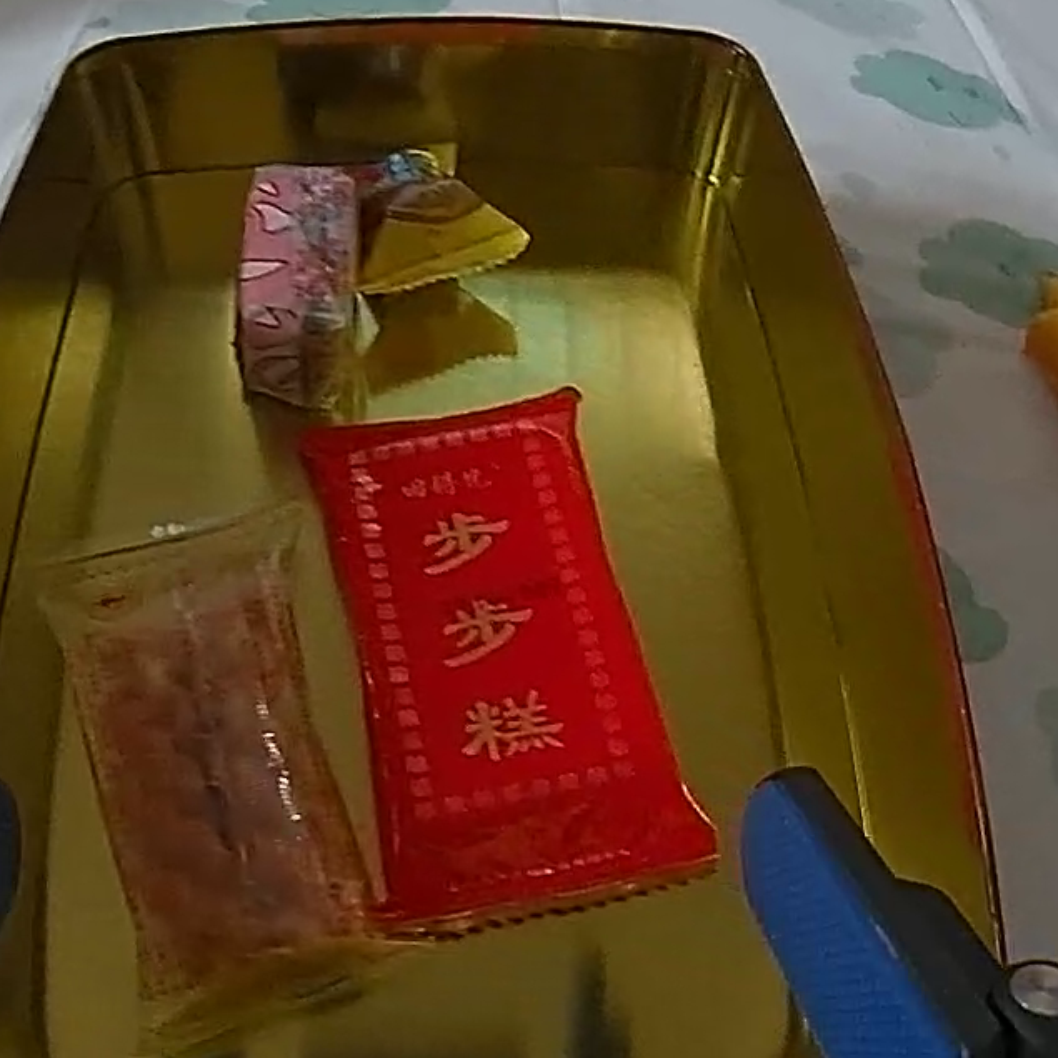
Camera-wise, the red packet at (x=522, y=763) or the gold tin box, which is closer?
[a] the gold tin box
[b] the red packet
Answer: [b] the red packet
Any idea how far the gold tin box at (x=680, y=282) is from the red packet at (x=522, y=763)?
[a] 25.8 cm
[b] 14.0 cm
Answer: [b] 14.0 cm
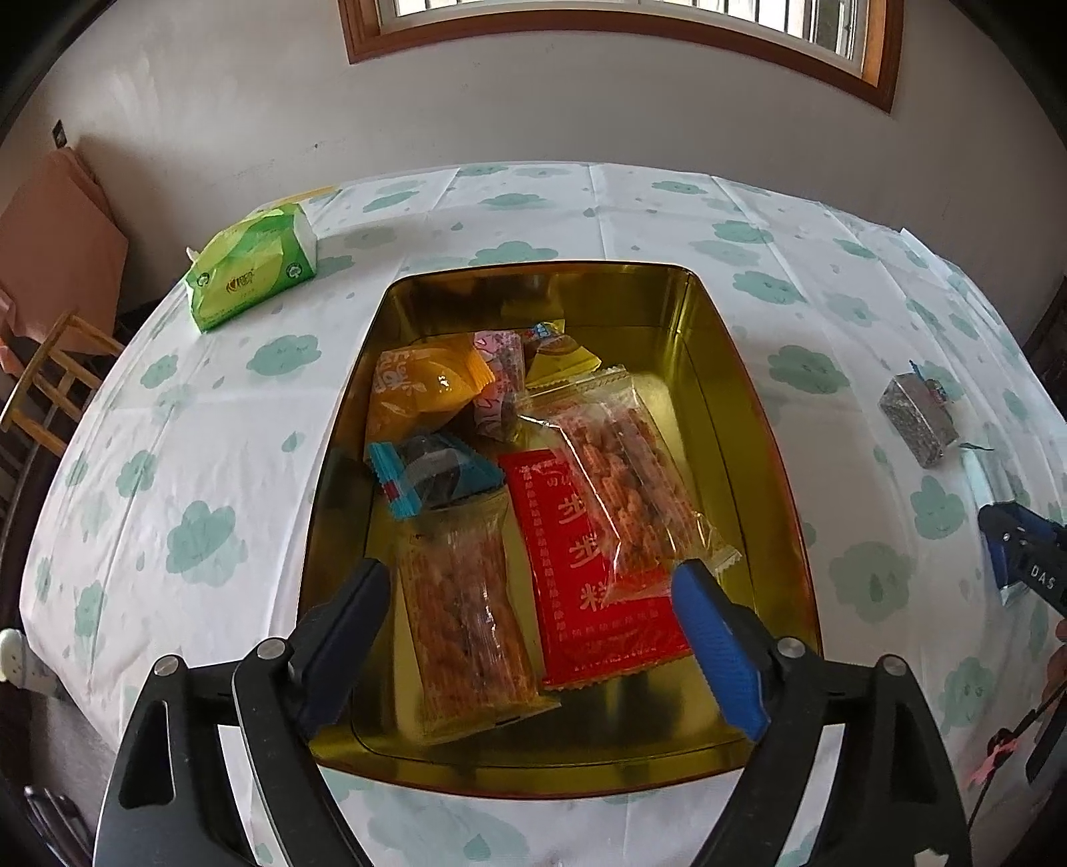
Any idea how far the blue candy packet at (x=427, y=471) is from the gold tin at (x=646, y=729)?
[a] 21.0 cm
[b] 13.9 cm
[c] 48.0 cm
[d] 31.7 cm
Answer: [b] 13.9 cm
